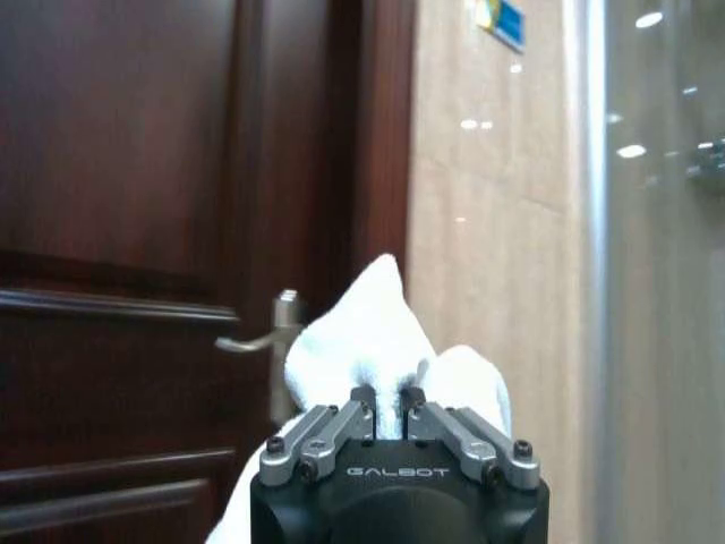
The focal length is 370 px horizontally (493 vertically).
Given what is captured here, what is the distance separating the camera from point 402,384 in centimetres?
19.5

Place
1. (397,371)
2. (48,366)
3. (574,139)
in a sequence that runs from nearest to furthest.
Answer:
(397,371) → (48,366) → (574,139)

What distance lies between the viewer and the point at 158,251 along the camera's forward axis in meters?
0.479

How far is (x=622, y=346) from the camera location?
0.743 metres

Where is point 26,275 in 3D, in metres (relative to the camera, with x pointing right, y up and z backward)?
(-0.385, -0.001, -0.416)

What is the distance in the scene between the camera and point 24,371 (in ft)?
1.346

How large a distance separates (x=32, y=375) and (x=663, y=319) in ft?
3.225

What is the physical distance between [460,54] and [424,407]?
57.7 cm

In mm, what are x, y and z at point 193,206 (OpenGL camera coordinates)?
(-237, 70, -502)

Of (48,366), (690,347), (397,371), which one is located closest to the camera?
(397,371)

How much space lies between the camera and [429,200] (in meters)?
0.570

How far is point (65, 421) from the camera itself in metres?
0.424

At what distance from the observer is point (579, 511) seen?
721mm

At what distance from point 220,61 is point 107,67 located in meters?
0.138

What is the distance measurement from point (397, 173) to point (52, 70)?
1.413ft

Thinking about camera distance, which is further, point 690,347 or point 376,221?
point 690,347

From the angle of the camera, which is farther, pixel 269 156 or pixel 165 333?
pixel 269 156

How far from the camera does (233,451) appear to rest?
1.656ft

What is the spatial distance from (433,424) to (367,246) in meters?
0.355

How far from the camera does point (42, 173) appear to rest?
16.90 inches

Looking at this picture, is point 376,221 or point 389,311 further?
point 376,221

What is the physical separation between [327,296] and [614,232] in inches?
24.55

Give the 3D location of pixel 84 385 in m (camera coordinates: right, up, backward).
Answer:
(-0.334, -0.098, -0.434)
